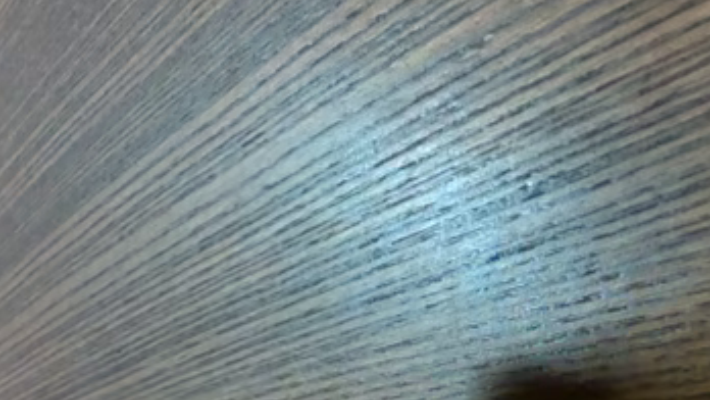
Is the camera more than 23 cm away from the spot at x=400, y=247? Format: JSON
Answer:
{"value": false}
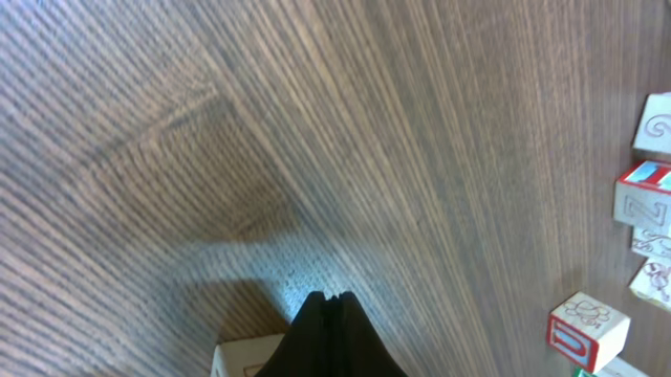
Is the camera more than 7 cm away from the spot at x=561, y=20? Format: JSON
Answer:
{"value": true}
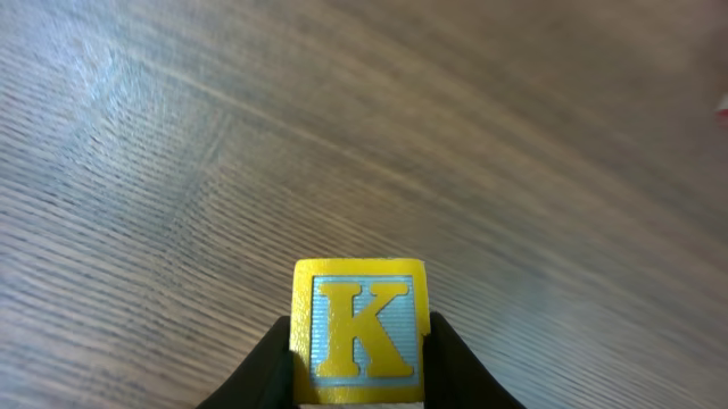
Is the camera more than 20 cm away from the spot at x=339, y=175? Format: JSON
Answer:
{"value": false}
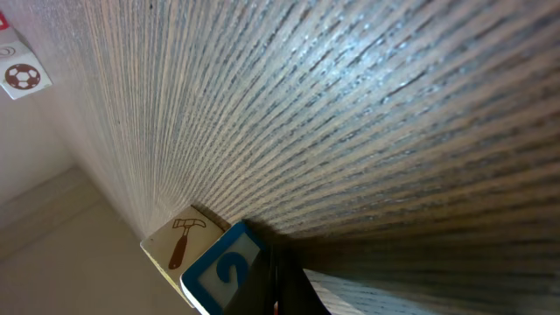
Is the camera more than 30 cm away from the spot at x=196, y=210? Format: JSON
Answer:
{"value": false}
